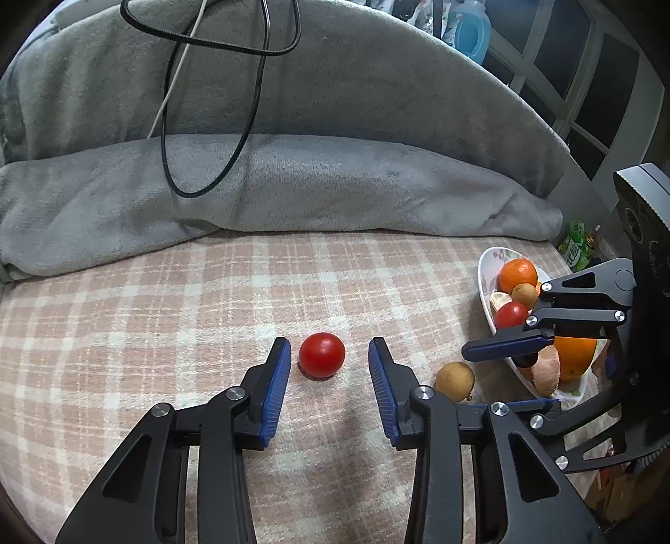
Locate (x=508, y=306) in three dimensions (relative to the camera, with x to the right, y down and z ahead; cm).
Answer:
(14.3, 2.3, 17.0)

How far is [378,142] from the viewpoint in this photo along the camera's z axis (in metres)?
0.213

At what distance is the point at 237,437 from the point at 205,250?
0.494 feet

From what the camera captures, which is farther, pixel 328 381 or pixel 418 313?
pixel 418 313

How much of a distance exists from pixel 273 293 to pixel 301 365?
5.7 cm

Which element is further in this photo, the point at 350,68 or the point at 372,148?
the point at 372,148

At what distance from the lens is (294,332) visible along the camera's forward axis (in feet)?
0.516

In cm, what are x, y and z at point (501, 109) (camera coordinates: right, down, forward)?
(21.0, -20.7, 21.2)

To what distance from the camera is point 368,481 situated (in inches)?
4.21

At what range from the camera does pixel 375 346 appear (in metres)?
0.112

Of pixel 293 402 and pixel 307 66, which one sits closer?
pixel 293 402

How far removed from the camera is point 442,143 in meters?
0.244

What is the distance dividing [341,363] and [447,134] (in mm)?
260

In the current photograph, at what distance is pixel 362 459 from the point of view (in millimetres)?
115

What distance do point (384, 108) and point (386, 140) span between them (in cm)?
3.7

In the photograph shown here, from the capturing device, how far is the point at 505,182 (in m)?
0.286

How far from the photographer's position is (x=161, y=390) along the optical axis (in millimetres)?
110

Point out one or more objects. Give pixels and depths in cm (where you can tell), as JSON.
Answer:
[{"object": "cherry tomato", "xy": [321, 355], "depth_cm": 13.1}, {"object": "brown fruit", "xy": [454, 375], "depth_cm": 13.6}, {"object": "mandarin", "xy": [517, 274], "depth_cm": 19.3}, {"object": "pink plaid cover", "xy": [176, 318], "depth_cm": 14.0}, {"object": "rolled grey fleece blanket", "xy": [318, 184], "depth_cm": 18.9}, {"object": "black cable", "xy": [250, 125]}]
